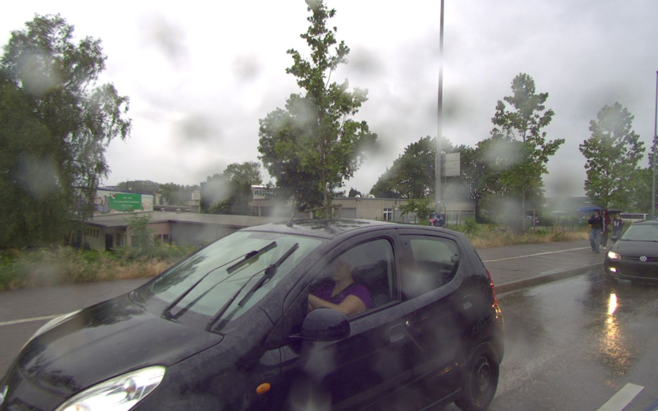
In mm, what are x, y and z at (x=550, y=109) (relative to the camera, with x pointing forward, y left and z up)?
(21275, -10731, 4483)

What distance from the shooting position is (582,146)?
30742mm

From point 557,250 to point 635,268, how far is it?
6.73m

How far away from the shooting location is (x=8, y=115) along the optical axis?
25.3 meters

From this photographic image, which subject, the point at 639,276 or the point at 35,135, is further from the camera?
the point at 35,135

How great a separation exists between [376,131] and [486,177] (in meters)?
65.6

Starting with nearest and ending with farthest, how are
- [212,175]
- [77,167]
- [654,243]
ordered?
[654,243] < [77,167] < [212,175]

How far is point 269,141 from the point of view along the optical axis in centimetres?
4365

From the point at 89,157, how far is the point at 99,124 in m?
7.06

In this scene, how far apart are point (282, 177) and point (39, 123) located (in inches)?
862

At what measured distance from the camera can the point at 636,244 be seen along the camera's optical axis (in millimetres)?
9660

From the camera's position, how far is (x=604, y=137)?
29698mm

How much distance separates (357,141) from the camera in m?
11.8

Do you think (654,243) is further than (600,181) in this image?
No

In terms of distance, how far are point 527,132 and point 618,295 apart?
15.5 m

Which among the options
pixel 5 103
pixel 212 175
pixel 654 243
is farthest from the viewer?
pixel 212 175

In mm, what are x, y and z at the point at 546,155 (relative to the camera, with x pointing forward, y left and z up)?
(21646, -10787, 2410)

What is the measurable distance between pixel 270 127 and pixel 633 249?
926 cm

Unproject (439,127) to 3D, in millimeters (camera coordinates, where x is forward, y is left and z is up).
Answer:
(14838, -3767, 2594)

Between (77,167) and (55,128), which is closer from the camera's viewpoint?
(55,128)

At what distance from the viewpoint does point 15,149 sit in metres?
27.1

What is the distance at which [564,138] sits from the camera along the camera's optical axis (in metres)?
20.7

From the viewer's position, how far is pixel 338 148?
1256 cm
